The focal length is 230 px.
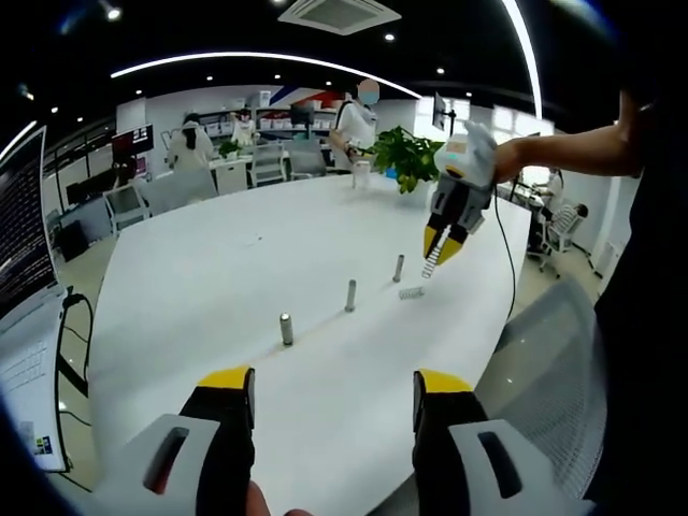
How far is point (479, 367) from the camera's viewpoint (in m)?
0.27

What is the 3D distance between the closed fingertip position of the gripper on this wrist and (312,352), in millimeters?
200

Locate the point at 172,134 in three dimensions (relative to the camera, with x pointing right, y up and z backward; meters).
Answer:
(-3.777, 3.033, -3.473)

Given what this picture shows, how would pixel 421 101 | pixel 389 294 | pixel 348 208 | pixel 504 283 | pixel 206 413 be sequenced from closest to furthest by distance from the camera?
pixel 206 413
pixel 389 294
pixel 504 283
pixel 348 208
pixel 421 101

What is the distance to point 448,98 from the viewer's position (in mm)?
4177

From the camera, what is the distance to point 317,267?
48.4 centimetres

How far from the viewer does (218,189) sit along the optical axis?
250.7cm

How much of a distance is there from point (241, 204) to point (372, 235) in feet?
1.87

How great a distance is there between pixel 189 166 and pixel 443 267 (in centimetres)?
250.0

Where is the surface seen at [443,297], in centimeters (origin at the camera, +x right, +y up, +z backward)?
(20.7, -5.8, -41.4)

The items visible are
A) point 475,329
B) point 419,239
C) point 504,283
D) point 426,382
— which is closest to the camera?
point 426,382

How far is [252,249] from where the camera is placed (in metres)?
0.54

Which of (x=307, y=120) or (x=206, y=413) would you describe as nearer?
(x=206, y=413)

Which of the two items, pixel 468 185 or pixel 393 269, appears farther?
pixel 393 269

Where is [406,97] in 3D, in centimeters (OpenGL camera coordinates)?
(190.7, 476.3, -482.1)

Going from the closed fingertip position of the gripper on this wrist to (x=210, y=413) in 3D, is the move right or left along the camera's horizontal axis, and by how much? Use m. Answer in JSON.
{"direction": "left", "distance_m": 0.051}

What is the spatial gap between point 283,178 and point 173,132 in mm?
3524

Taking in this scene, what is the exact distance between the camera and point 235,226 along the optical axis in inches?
26.01

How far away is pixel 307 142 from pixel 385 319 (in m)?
2.50

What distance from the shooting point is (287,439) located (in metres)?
0.19

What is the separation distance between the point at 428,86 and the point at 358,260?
246.55 inches

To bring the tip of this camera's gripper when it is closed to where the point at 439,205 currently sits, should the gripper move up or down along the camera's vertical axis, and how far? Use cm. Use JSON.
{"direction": "up", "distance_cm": 14.8}

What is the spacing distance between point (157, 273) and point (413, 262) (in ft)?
2.06

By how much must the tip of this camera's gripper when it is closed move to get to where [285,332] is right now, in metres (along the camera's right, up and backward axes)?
(-0.075, -0.028, -0.176)

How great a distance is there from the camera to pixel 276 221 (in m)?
0.69

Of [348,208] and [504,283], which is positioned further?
[348,208]

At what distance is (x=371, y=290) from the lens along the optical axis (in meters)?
0.42
